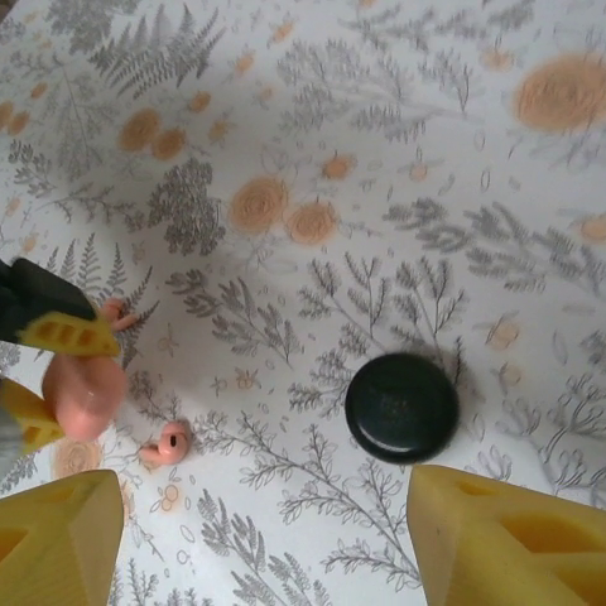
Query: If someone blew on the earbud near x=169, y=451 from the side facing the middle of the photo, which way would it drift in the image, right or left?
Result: left
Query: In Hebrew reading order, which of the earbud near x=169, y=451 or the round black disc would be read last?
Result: the earbud
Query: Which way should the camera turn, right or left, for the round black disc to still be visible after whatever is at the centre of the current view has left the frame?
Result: right
